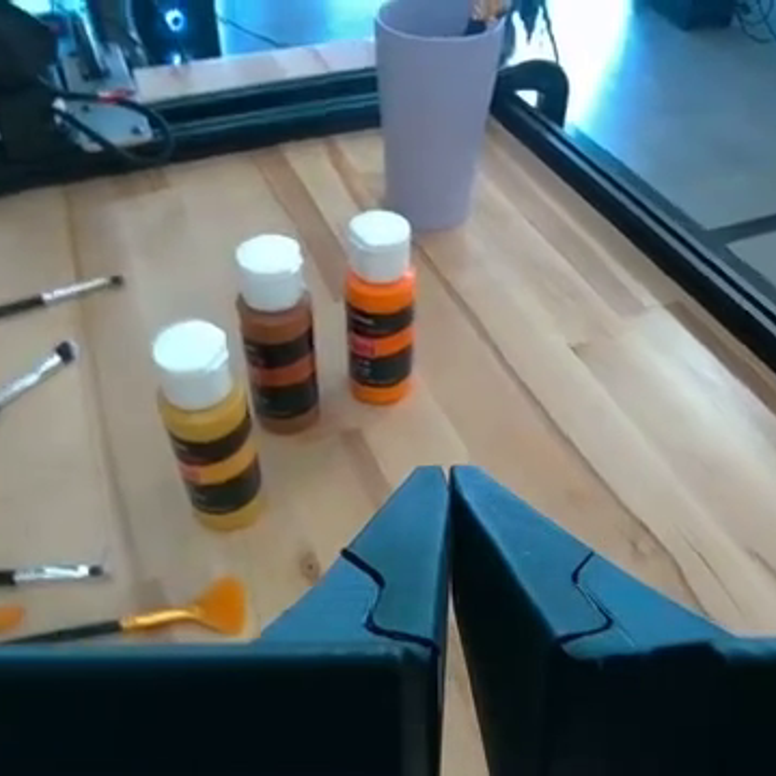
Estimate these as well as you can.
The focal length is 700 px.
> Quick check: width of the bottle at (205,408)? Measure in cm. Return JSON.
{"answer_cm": 3.1}
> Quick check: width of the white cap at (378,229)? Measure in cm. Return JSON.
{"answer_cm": 2.7}
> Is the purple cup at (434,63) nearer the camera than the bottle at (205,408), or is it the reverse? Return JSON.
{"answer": "bottle"}
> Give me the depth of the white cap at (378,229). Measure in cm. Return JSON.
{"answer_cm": 30.7}
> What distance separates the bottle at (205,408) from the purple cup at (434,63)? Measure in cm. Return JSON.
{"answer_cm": 25.1}
